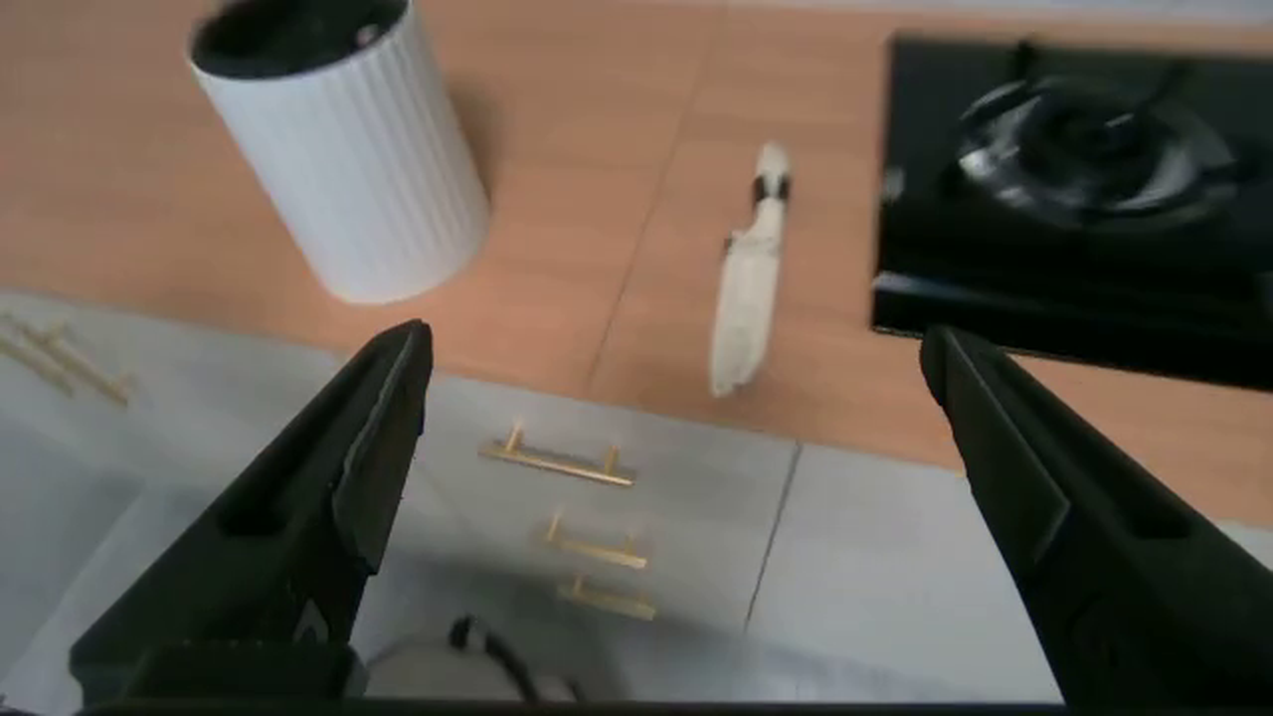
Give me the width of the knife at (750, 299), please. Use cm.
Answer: 4.3 centimeters
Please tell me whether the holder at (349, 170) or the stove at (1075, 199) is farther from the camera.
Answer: the stove
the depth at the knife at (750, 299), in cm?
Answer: 48.5 centimeters
